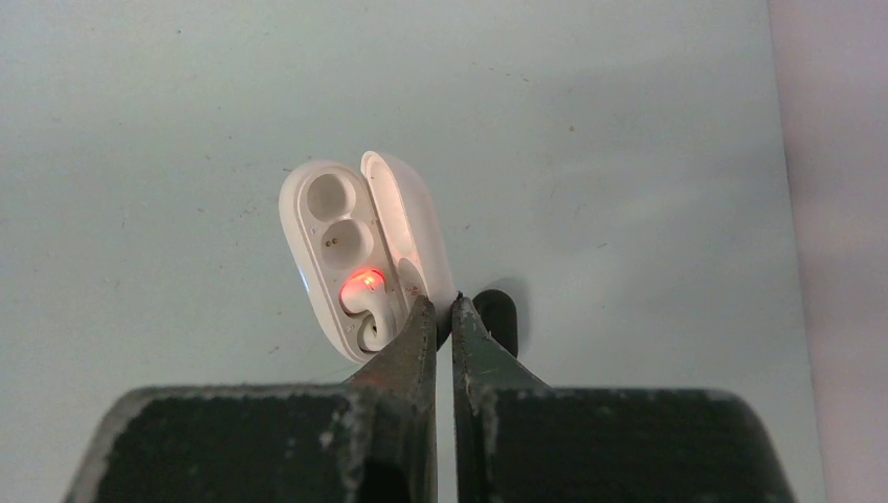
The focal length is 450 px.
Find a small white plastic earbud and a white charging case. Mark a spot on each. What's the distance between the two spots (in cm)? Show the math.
Small white plastic earbud: pixel (361, 296), depth ≈ 13.4 cm
White charging case: pixel (359, 220), depth ≈ 13.7 cm
Difference in the image plane ≈ 2.3 cm
Depth difference = 13.7 - 13.4 = 0.3 cm
Distance = √(difference in the image plane² + depth difference²) = √(2.3² + 0.3²) = 2.3 cm
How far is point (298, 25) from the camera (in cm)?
31.6
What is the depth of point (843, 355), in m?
0.456
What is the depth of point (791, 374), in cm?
47.6
